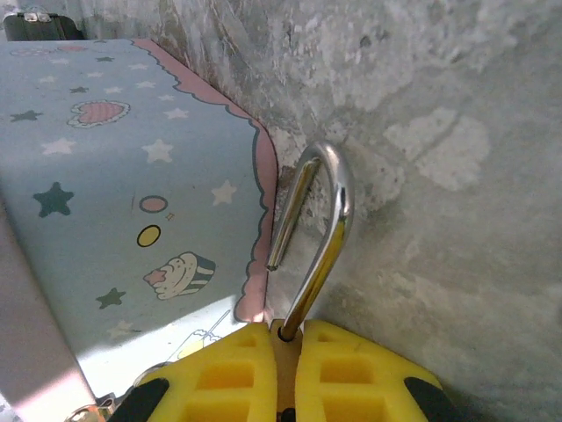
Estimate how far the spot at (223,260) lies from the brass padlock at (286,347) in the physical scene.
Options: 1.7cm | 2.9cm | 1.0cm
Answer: 2.9cm
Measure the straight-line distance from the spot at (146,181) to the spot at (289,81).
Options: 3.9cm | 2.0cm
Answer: 3.9cm
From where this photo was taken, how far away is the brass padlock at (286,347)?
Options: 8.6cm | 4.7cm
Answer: 8.6cm
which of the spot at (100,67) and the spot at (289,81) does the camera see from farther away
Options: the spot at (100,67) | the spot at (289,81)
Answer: the spot at (100,67)
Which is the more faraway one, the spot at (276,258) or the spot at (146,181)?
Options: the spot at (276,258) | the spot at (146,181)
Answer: the spot at (276,258)
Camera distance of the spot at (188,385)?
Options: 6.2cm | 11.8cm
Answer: 6.2cm
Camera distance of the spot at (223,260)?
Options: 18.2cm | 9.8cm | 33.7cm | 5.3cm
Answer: 9.8cm
